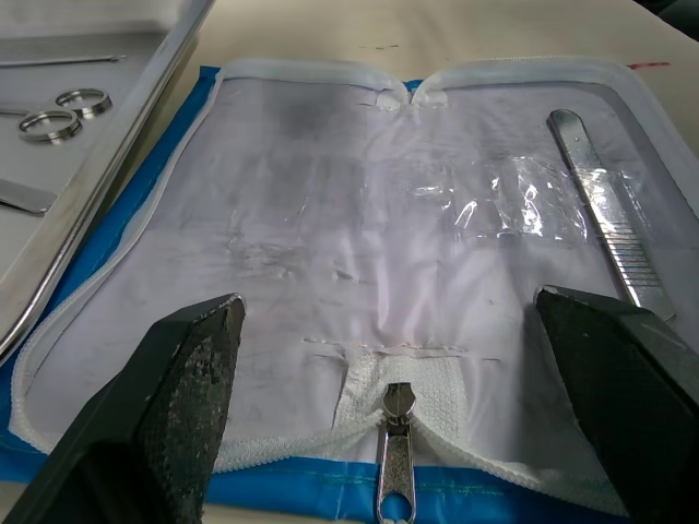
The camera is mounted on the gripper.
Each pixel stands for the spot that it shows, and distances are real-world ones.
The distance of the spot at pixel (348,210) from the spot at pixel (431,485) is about 3 inches.
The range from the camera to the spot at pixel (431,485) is 3 inches.
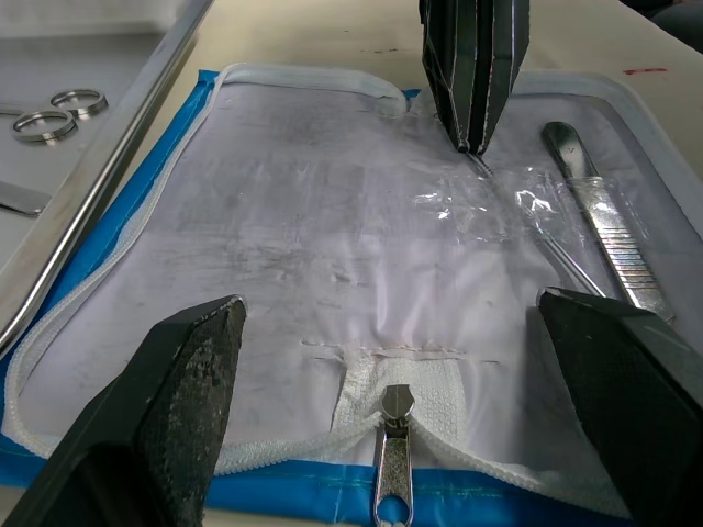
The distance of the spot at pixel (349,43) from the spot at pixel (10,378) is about 9 inches.
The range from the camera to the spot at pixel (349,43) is 9 inches.
